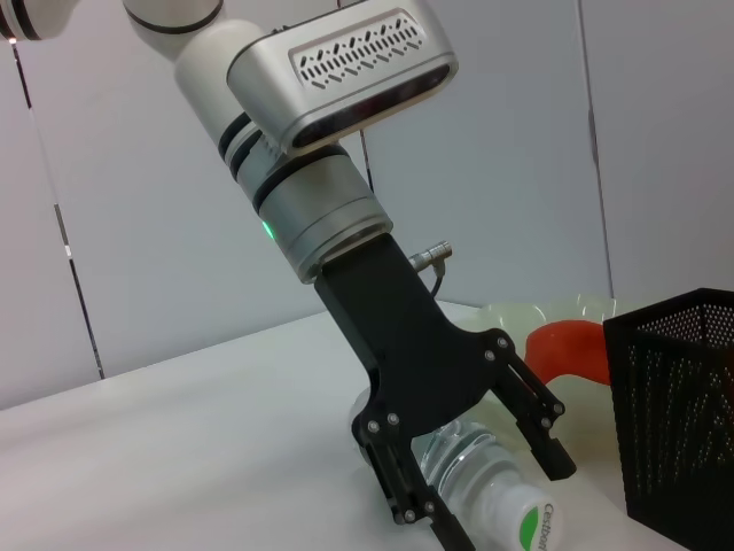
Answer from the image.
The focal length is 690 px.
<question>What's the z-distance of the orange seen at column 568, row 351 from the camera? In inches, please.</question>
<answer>18.4 in</answer>
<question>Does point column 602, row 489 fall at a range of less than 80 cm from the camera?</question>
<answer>yes</answer>
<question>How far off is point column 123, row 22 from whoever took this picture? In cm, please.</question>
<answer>82.6 cm</answer>
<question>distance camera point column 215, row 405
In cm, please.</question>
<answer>66.9 cm</answer>
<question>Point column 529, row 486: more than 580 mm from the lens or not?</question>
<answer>no</answer>
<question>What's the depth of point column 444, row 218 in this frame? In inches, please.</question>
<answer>34.1 in</answer>
